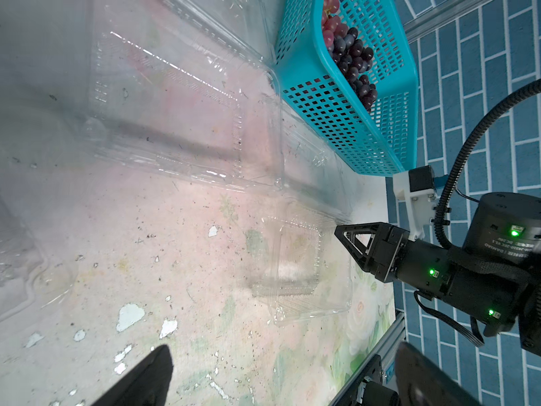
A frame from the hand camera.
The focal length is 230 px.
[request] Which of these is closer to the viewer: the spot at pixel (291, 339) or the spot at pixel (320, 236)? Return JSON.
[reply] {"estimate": "spot at pixel (291, 339)"}
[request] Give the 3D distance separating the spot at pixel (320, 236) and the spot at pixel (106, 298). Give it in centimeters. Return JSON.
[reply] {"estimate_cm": 29.1}
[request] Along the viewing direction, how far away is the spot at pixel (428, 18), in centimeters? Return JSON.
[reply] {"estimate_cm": 57.1}
